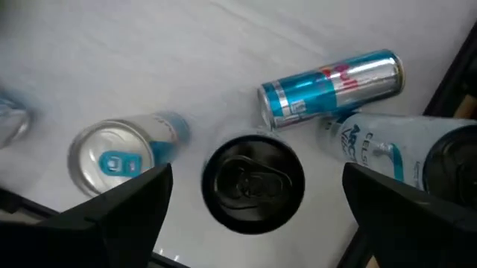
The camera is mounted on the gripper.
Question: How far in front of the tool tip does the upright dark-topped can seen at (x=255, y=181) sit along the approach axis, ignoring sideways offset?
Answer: Estimated 1.6 centimetres.

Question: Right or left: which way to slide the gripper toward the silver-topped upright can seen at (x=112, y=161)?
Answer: Looks like left.

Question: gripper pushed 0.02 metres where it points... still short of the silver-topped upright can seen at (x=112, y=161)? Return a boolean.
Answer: True

